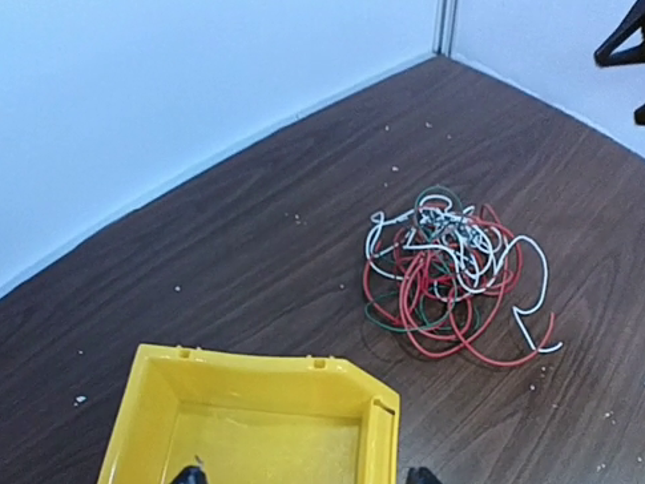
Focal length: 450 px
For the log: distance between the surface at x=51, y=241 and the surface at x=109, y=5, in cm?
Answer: It comes to 26.7 cm.
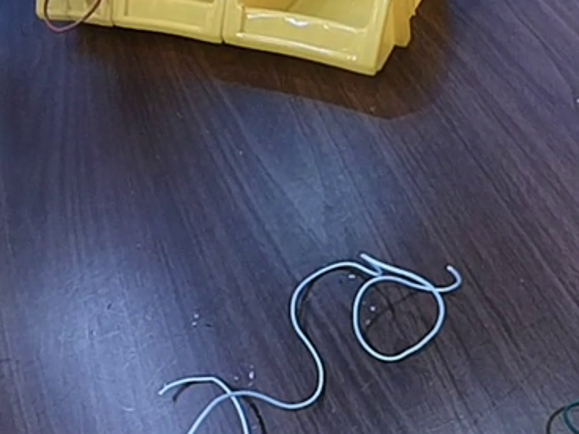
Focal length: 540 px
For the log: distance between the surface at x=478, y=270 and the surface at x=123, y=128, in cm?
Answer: It comes to 27.2 cm.
